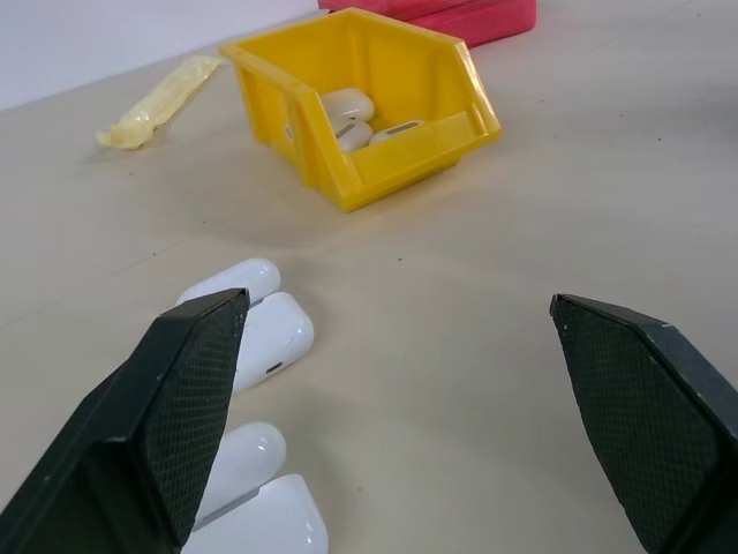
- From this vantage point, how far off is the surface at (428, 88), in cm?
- ~31.2 cm
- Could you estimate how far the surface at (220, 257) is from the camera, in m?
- ~0.268 m
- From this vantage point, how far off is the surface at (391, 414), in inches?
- ~7.0 in
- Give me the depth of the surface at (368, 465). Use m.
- ~0.163 m
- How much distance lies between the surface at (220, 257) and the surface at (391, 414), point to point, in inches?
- ~5.8 in
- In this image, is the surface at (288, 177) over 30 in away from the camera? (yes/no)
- No
